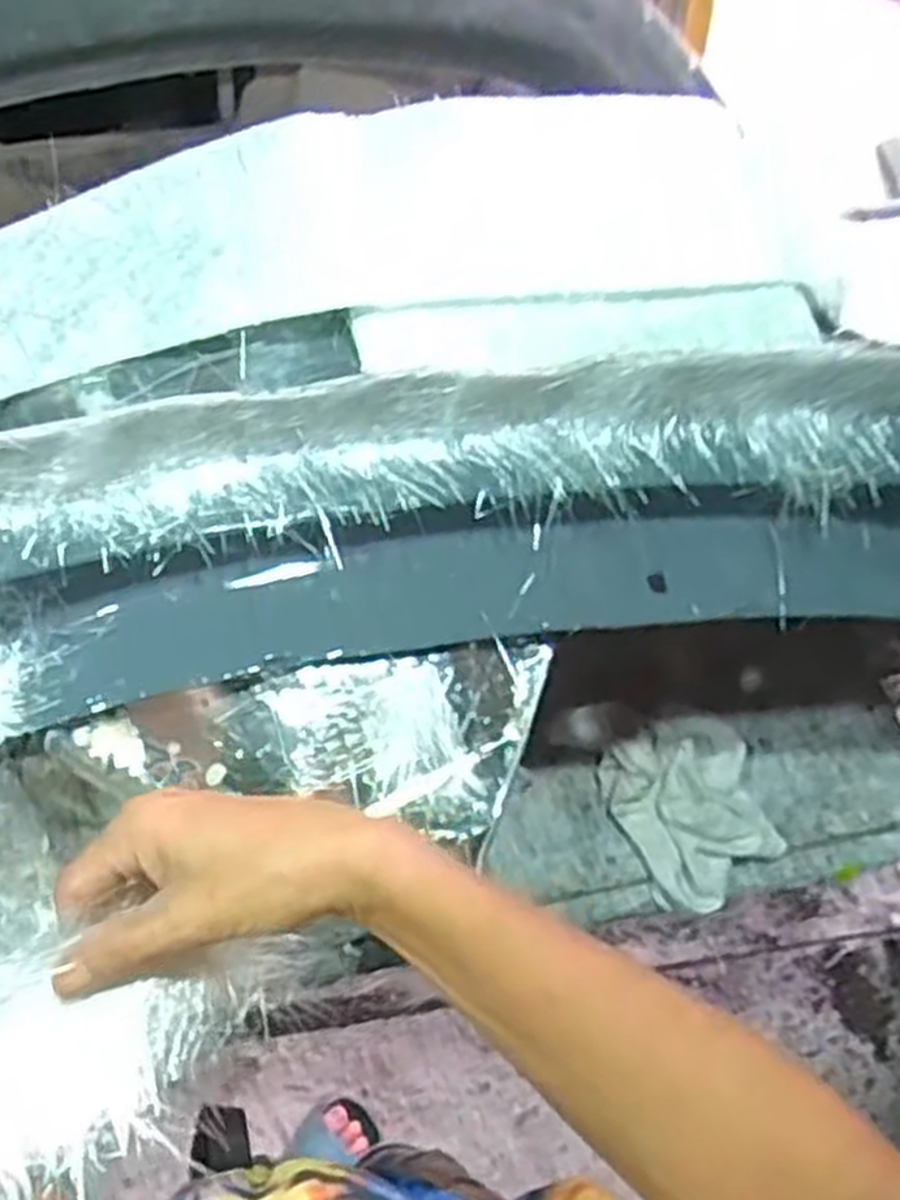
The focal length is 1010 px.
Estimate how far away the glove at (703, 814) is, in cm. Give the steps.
Edge pixels: (637, 731), (725, 903)
Physical span ≈ 14.0 cm
Span in the image = √((725 − 637)² + (903 − 731)²) = 193 px
Distance = focal length × physical span / span in the image = 1010 × 14.0 / 193 = 73.3 cm
